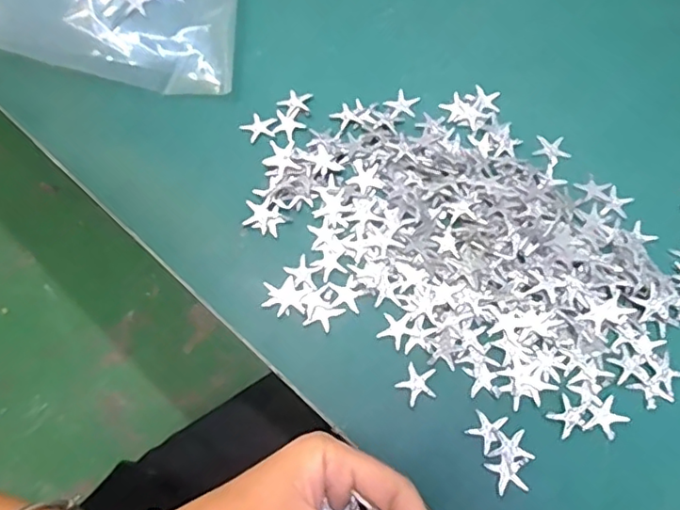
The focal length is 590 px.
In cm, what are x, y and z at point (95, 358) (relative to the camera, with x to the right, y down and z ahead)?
(-45.1, 19.0, 108.1)

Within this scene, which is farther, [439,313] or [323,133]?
[323,133]

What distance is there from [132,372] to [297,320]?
825 millimetres

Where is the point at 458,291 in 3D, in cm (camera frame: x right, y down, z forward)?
(7.0, 2.1, 34.7)

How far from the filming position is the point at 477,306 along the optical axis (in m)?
0.344

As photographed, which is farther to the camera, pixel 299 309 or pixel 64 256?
pixel 64 256

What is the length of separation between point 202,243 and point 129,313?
79.3 cm

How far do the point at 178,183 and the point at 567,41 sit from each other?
29.3 centimetres

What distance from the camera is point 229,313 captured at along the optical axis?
355 millimetres

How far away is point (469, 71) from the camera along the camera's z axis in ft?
1.352

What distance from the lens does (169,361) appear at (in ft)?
3.528

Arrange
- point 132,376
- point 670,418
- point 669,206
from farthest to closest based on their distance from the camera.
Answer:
point 132,376 > point 669,206 > point 670,418

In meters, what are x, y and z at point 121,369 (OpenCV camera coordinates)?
(-0.399, 0.209, 1.073)

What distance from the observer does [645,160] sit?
0.384 m

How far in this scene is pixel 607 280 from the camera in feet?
1.130

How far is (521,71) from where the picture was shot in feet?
1.355

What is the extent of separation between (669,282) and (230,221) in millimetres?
269

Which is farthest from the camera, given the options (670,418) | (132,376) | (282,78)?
(132,376)

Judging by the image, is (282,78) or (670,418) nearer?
(670,418)

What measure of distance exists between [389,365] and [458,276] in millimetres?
66

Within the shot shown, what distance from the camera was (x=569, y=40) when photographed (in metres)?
0.422

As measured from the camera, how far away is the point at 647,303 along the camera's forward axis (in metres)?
0.339

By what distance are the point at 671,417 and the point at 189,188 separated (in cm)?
32.2
